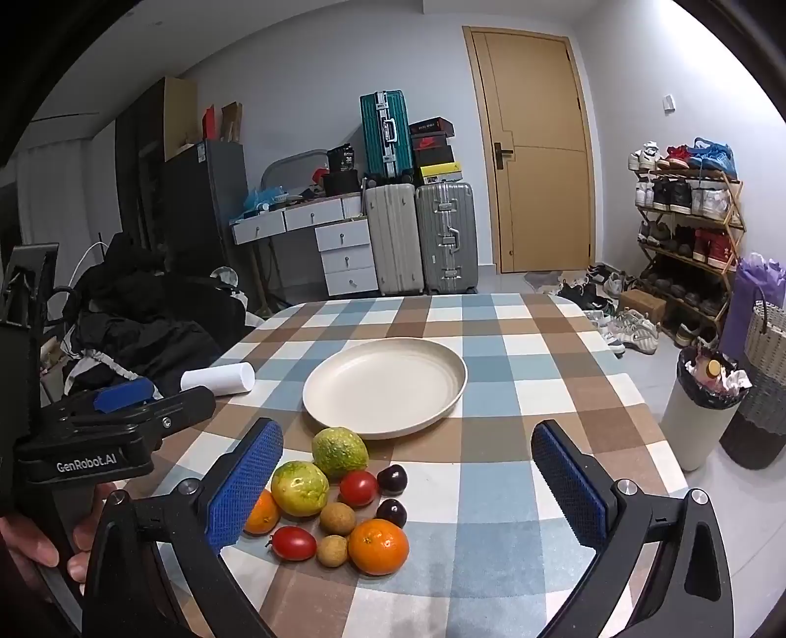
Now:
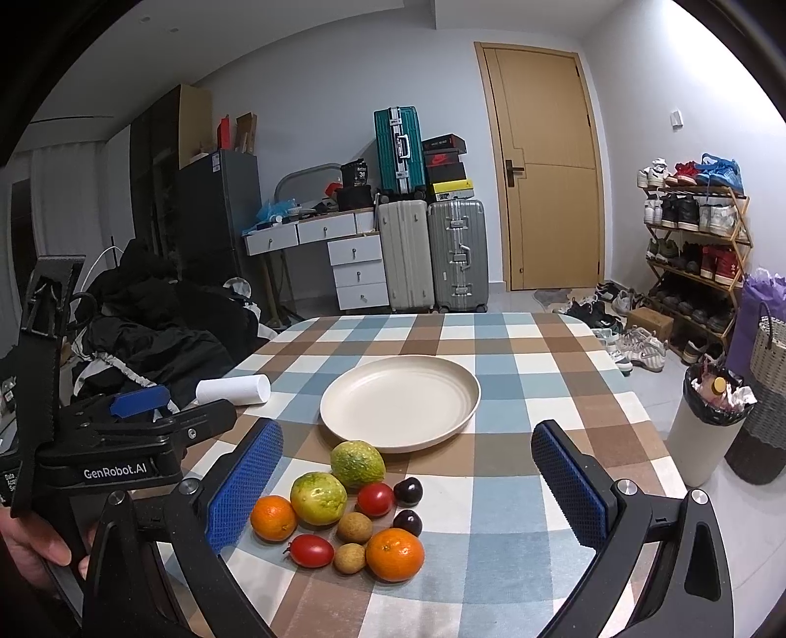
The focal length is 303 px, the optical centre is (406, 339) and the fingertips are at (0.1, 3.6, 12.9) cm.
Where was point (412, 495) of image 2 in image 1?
[396, 483]
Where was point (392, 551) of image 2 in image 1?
[374, 543]
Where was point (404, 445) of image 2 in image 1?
[388, 431]
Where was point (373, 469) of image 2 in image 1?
[355, 456]
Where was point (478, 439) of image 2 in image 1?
[465, 423]
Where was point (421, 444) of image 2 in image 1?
[406, 429]
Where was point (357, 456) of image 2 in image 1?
[338, 443]
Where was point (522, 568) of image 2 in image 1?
[513, 559]
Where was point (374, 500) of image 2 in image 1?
[357, 489]
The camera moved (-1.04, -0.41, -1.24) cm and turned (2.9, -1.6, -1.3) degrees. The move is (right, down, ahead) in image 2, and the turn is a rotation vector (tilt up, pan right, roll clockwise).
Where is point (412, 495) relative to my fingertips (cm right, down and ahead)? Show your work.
In image 1: (396, 483)
Lens distortion: too large to triangulate
Depth ≈ 24.8 cm
Right of the camera ≈ 0.5 cm
Down from the camera ≈ 14.1 cm
From the fingertips = (right, down, depth) - fingertips = (0.5, 14.1, 24.8) - (0.1, 3.6, 12.9) = (0.4, 10.5, 11.9) cm
Between the fingers? no
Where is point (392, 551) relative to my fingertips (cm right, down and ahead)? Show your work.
In image 1: (374, 543)
Lens distortion: too large to triangulate
Depth ≈ 17.7 cm
Right of the camera ≈ -1.1 cm
Down from the camera ≈ 15.1 cm
From the fingertips = (right, down, depth) - fingertips = (-1.1, 15.1, 17.7) - (0.1, 3.6, 12.9) = (-1.2, 11.5, 4.8) cm
Between the fingers? no
